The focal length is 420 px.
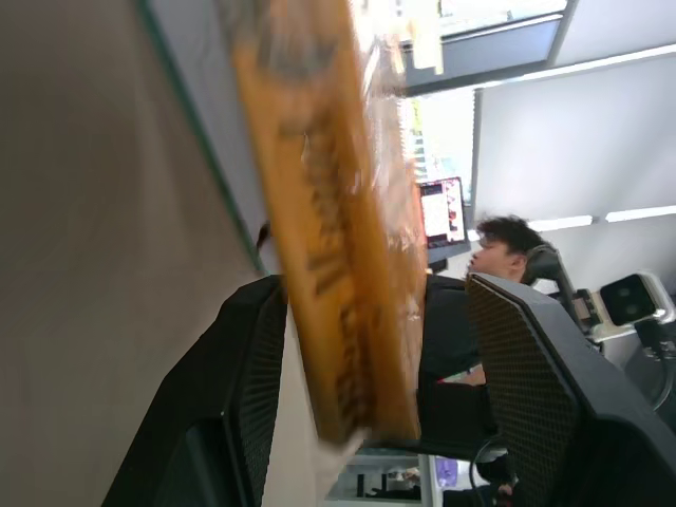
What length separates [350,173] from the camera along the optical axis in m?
0.077

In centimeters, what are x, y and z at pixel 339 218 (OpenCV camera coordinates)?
(0.0, -0.7, 7.9)

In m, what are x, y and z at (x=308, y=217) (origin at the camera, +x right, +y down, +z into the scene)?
(-0.005, -0.007, 0.075)

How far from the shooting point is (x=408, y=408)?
0.088m

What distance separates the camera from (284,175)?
0.072 m

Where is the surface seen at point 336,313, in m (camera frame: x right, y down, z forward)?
(0.000, 0.011, 0.080)

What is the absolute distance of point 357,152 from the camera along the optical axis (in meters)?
0.076

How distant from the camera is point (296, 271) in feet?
0.247

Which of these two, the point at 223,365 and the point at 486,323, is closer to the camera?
the point at 223,365

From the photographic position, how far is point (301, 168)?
7.3 centimetres

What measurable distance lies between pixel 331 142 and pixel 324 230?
0.016 metres

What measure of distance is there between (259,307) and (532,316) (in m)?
0.050

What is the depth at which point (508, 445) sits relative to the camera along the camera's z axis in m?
0.081

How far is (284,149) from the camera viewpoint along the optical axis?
71 millimetres

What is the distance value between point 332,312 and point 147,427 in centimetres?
3.6

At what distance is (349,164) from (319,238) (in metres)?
0.015

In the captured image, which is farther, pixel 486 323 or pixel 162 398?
pixel 486 323

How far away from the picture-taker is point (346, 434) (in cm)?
8.5

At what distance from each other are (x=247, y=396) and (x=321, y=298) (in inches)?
0.85
